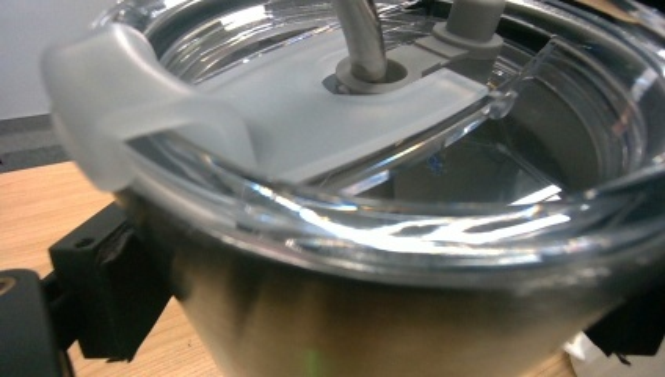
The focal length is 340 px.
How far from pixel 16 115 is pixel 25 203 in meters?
1.502

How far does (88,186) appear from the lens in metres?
0.392

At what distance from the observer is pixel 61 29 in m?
1.286

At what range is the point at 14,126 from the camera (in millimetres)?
1489

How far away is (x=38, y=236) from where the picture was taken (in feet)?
1.092

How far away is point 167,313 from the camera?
11.24 inches

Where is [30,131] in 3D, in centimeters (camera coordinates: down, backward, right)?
(-25.3, -148.2, -132.6)

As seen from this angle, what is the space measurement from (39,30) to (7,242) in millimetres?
1369

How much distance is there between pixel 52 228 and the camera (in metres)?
0.342

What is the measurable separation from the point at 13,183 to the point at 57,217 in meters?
0.090

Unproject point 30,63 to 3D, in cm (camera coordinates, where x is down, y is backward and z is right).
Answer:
(-48.8, -132.0, -117.9)

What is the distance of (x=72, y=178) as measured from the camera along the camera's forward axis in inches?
15.65

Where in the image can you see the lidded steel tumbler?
[392,299]

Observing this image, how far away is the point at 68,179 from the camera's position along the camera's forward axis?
15.56 inches
